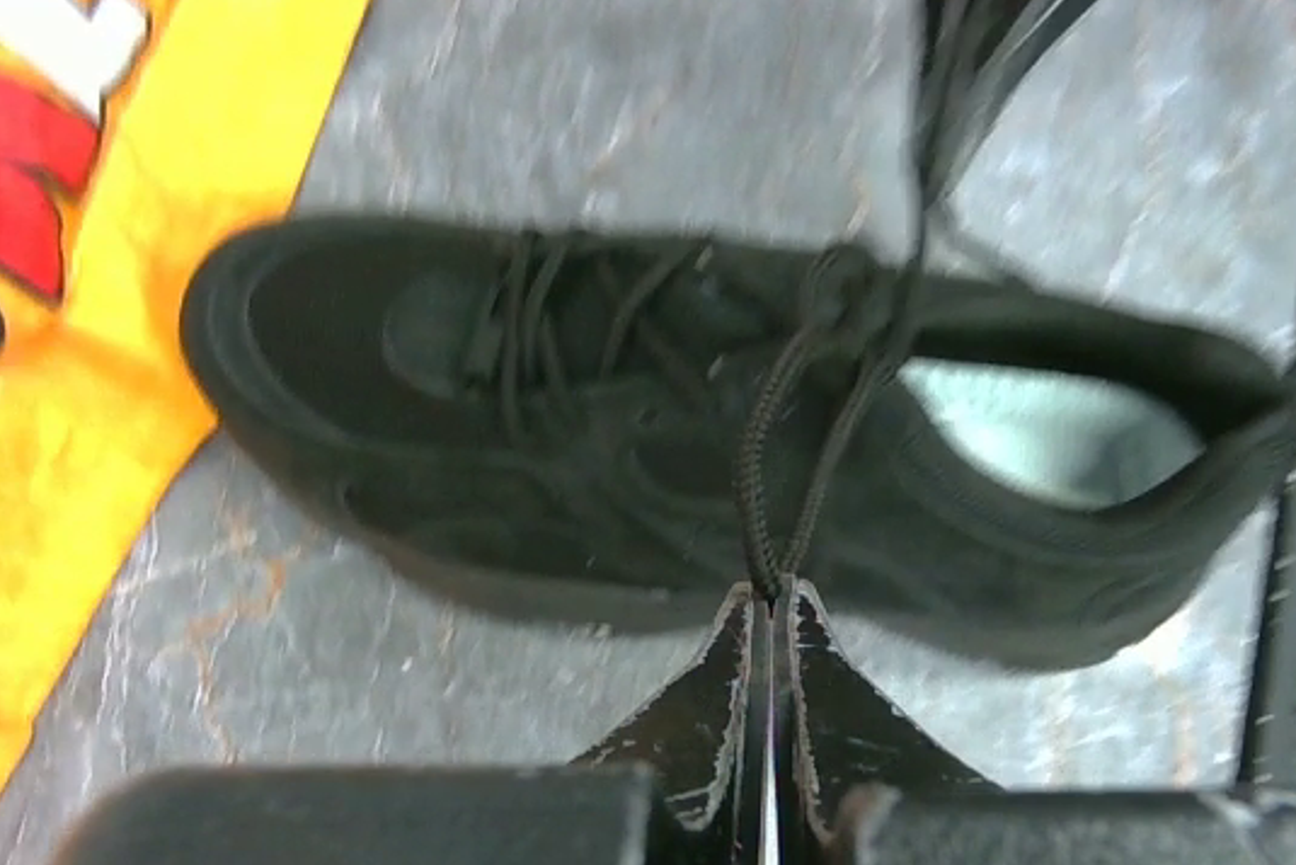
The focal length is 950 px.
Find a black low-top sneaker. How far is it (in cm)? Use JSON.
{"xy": [509, 410], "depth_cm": 21.1}
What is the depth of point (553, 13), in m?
0.324
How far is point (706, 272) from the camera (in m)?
0.201
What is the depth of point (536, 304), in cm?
20.9
